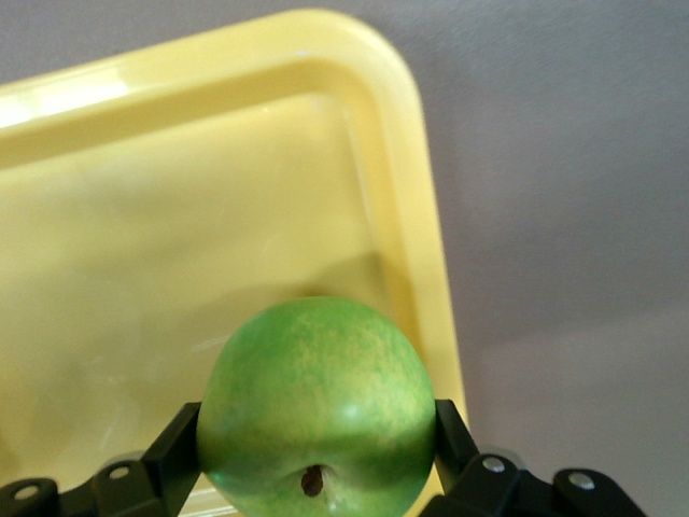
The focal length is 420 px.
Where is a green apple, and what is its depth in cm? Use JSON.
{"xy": [319, 409], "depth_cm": 11.4}
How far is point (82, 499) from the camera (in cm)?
10.3
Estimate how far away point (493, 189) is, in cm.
17.8
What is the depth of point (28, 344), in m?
0.200
